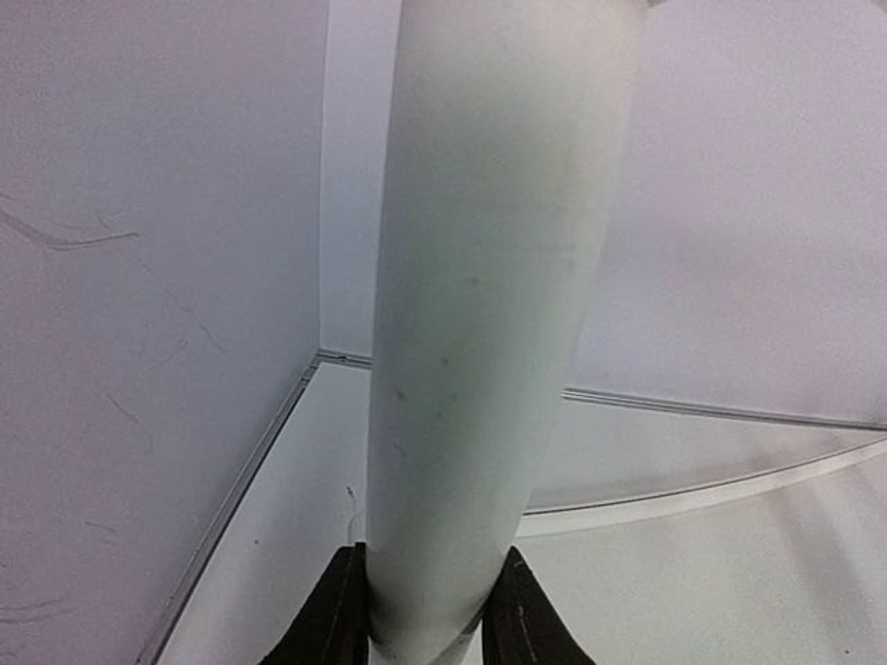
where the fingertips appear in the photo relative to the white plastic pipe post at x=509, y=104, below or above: below
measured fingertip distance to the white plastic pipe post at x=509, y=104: 9.0 cm
